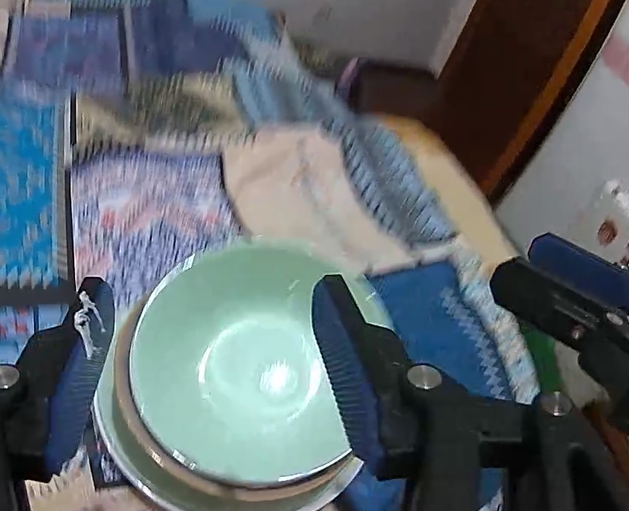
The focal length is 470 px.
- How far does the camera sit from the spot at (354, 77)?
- 1.554 m, roughly.
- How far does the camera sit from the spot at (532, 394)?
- 0.423 m, roughly.
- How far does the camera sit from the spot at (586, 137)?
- 1.182 m, roughly.
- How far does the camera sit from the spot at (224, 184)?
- 0.463 m, roughly.
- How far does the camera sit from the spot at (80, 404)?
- 0.083 m, roughly.
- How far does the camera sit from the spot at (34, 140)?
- 0.404 m, roughly.
